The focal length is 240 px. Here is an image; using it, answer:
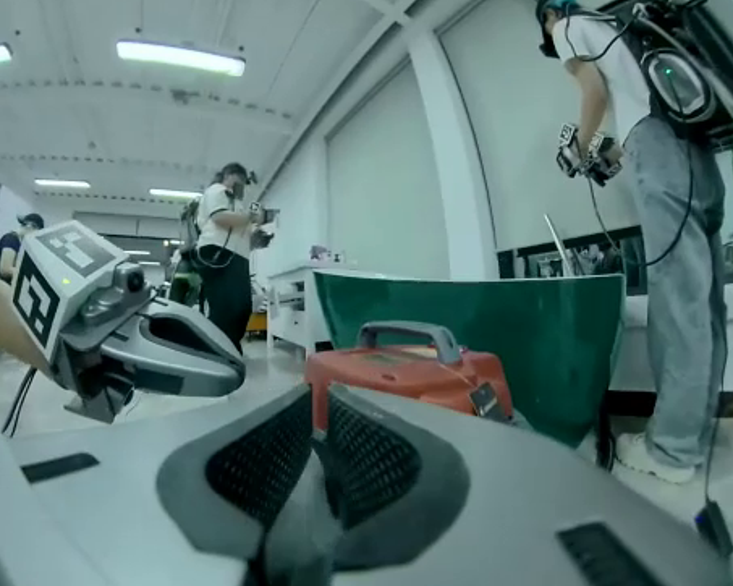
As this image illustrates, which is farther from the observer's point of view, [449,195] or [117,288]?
[449,195]

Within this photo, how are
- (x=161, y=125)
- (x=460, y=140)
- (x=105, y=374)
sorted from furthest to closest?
(x=161, y=125) → (x=460, y=140) → (x=105, y=374)

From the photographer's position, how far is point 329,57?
1.787 metres

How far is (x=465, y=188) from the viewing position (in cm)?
127.6

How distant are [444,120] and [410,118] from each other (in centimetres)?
56.7

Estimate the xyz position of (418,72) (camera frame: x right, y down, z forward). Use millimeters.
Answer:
(451, -1602, 1405)

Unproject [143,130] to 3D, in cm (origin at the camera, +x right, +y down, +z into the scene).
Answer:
(-303.7, -223.7, 207.4)

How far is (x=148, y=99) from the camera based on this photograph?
1518mm

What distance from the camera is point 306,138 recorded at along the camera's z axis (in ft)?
9.248

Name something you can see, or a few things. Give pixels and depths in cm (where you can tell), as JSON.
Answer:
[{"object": "green panel", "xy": [486, 316], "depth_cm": 62.0}, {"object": "vacuum cleaner", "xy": [411, 374]}, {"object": "person", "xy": [649, 170]}]

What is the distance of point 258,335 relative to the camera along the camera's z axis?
9.624ft

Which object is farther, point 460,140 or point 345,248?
point 345,248

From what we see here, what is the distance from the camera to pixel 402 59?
1.648m

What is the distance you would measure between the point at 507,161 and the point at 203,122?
11.481 ft

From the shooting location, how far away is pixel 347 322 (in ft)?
3.092

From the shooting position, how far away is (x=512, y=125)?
45.73 inches

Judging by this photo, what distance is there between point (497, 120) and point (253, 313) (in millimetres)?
2879

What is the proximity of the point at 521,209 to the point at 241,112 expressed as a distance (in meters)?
3.069
